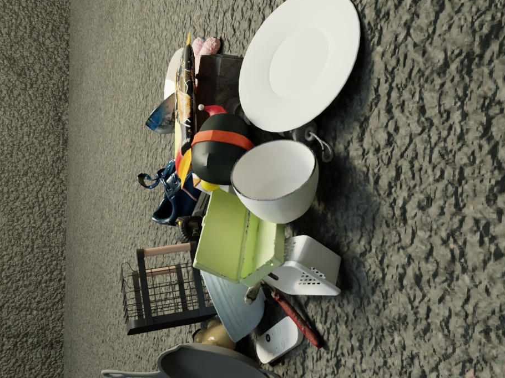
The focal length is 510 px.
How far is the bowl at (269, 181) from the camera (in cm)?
68.1
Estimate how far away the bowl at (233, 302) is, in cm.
82.7
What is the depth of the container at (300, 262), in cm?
68.9
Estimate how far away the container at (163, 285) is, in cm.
98.6
